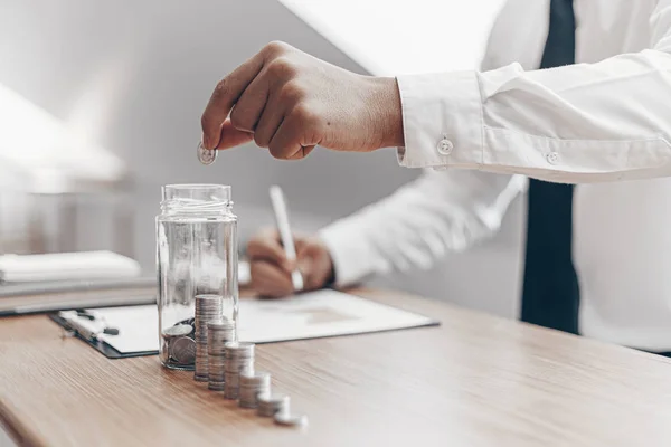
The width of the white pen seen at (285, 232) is 0.010 meters.
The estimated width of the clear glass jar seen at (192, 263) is 0.054 meters.
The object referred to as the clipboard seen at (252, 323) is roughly 0.298 meters long.
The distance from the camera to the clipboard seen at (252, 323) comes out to 0.986 meters.
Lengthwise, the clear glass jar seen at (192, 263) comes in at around 0.127 meters.
